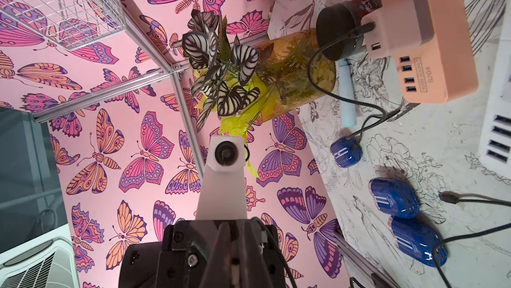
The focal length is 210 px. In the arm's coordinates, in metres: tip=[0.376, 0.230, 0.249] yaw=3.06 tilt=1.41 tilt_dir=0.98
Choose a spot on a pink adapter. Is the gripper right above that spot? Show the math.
Pink adapter: pixel (392, 21)
Where the gripper would land: right of the picture
Error right in the picture ≈ -0.085 m
Error up in the picture ≈ -0.078 m
Picture right, in the arm's axes = (cos(yaw), sin(yaw)) = (cos(3.06), sin(3.06)) = (-0.997, 0.082)
Picture up, in the arm's axes = (-sin(yaw), cos(yaw)) = (-0.082, -0.997)
Move = error right × picture right + error up × picture up = -0.085 × (-0.997, 0.082) + (-0.078) × (-0.082, -0.997) = (0.091, 0.071) m
Goal = tip + move = (0.376, 0.230) + (0.091, 0.071) = (0.467, 0.301) m
Length of the move = √(0.091² + 0.071²) = 0.115 m
Lined up (within 0.02 m)? 0.115 ≥ 0.02, so no
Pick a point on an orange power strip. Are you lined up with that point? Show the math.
Orange power strip: pixel (452, 53)
Where the gripper would land: right of the picture
Error right in the picture ≈ -0.044 m
Error up in the picture ≈ -0.086 m
Picture right, in the arm's axes = (cos(yaw), sin(yaw)) = (cos(3.06), sin(3.06)) = (-0.997, 0.082)
Picture up, in the arm's axes = (-sin(yaw), cos(yaw)) = (-0.082, -0.997)
Move = error right × picture right + error up × picture up = -0.044 × (-0.997, 0.082) + (-0.086) × (-0.082, -0.997) = (0.051, 0.082) m
Goal = tip + move = (0.376, 0.230) + (0.051, 0.082) = (0.427, 0.312) m
Length of the move = √(0.051² + 0.082²) = 0.097 m
Lined up (within 0.02 m)? 0.097 ≥ 0.02, so no
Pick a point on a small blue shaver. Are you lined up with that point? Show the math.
Small blue shaver: pixel (345, 153)
Where the gripper would land: right of the picture
Error right in the picture ≈ 0.065 m (measured in the arm's xy plane; from this camera angle, the point appears left of the landing spot)
Error up in the picture ≈ -0.323 m
Picture right, in the arm's axes = (cos(yaw), sin(yaw)) = (cos(3.06), sin(3.06)) = (-0.997, 0.082)
Picture up, in the arm's axes = (-sin(yaw), cos(yaw)) = (-0.082, -0.997)
Move = error right × picture right + error up × picture up = 0.065 × (-0.997, 0.082) + (-0.323) × (-0.082, -0.997) = (-0.038, 0.327) m
Goal = tip + move = (0.376, 0.230) + (-0.038, 0.327) = (0.338, 0.557) m
Length of the move = √((-0.038)² + 0.327²) = 0.329 m
Lined up (within 0.02 m)? 0.329 ≥ 0.02, so no
